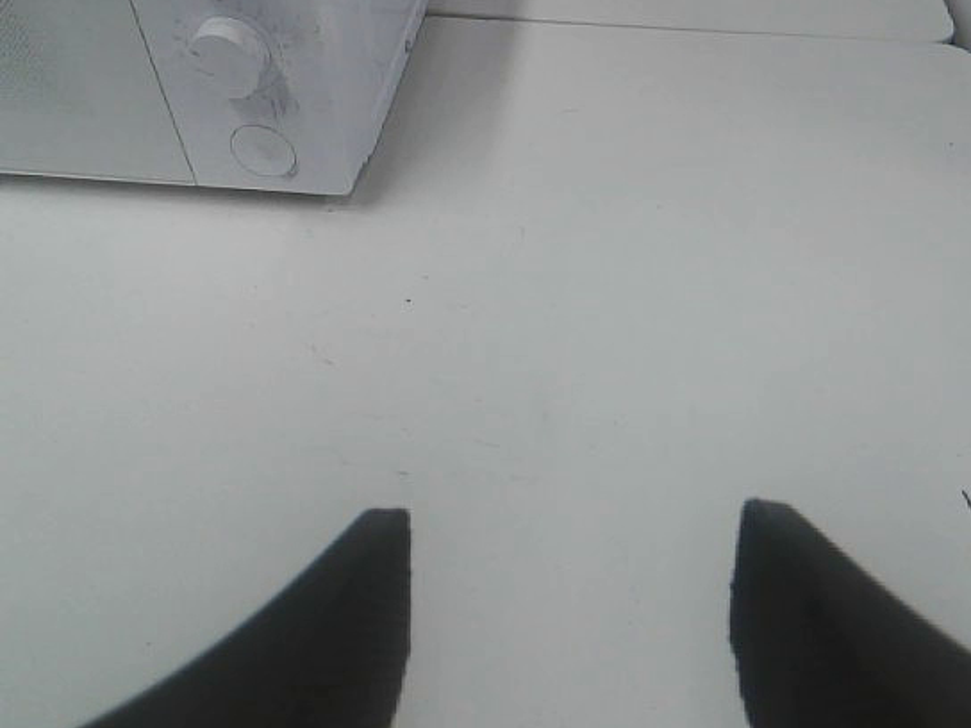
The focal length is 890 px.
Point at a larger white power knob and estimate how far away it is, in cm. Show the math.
Pixel: (232, 57)
Endpoints: (206, 79), (254, 31)
Size in pixels = √((254 - 206)² + (79 - 31)²) = 68 px
Real size ≈ 3.4 cm
Distance = focal length × real size / size in pixels = 890 × 3.4 / 68 = 44.5 cm
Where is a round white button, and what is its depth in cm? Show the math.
Pixel: (263, 152)
Endpoints: (232, 150), (293, 150)
Size in pixels = 293 - 232 = 61 px
Real size ≈ 3.5 cm
Distance = focal length × real size / size in pixels = 890 × 3.5 / 61 = 51.1 cm
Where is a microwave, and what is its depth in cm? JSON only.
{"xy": [165, 63], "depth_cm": 46.6}
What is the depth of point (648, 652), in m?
0.370
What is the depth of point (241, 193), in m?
0.552
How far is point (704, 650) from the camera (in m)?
0.371
